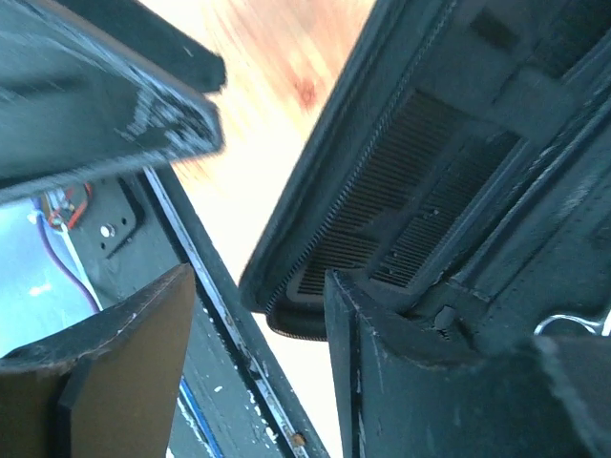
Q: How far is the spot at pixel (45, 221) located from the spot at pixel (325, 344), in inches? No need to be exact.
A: ~12 inches.
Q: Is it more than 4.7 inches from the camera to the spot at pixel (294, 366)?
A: Yes.
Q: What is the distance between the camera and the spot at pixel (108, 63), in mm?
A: ~88 millimeters.
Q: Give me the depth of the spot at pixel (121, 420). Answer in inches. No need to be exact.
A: ~3 inches.
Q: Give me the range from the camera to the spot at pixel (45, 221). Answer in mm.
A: ~382 millimeters.
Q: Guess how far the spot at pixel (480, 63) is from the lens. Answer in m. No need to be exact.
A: ~0.13 meters.
